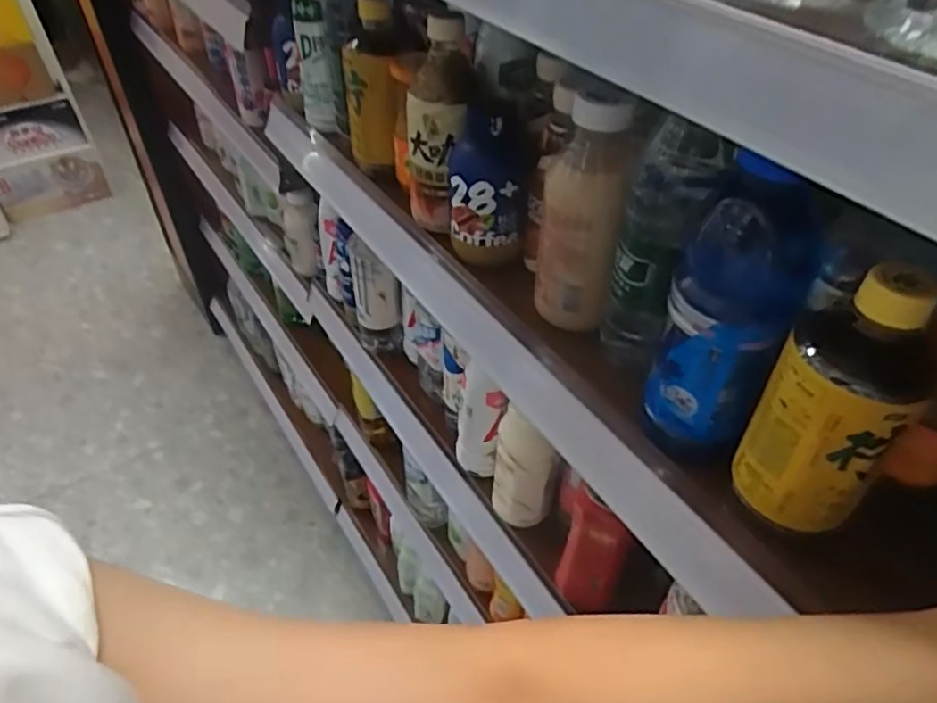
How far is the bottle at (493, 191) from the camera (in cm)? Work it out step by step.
Opposite edges: (488, 95), (488, 265)
Real size ≈ 14.5 cm
Size in pixels = 265 − 95 = 170 px
Focal length ≈ 650 px
Depth = focal length × real size ÷ size in pixels = 650 × 14.5 ÷ 170 = 55.4 cm
